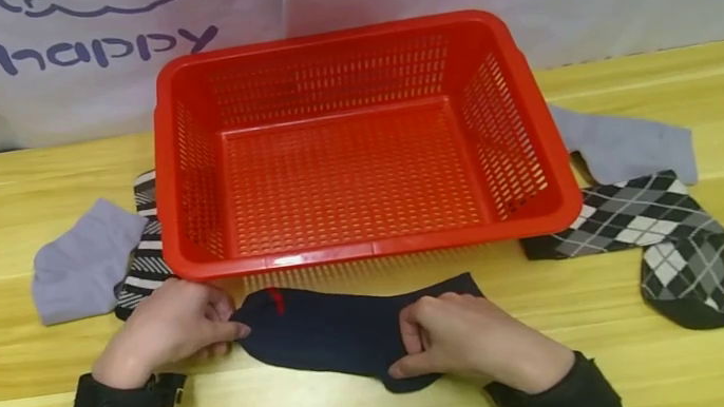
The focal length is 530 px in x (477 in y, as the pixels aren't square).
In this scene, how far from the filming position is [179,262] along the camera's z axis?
421mm

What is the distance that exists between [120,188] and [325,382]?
1.091ft

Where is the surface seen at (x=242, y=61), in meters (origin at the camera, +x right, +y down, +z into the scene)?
(-0.122, -0.161, 0.535)

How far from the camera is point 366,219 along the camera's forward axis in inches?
22.27

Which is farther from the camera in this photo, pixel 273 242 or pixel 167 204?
pixel 273 242

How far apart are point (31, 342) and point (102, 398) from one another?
0.21 metres

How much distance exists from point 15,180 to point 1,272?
0.14m

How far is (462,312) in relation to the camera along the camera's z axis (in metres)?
0.43

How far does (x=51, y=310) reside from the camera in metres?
0.49

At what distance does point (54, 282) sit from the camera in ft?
1.66

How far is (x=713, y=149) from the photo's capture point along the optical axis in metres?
0.61

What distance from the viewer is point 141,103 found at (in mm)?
580

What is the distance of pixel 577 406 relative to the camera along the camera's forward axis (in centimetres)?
37.0

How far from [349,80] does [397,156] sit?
0.11 meters

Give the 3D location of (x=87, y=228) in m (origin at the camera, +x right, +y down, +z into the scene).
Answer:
(-0.298, 0.030, 0.540)

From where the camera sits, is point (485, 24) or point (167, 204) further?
point (485, 24)

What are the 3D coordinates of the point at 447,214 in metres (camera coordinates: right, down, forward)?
(0.087, 0.014, 0.572)

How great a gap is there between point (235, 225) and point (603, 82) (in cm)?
45.5

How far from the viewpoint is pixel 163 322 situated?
39.1cm

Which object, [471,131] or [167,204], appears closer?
[167,204]

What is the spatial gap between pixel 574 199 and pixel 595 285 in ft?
0.41
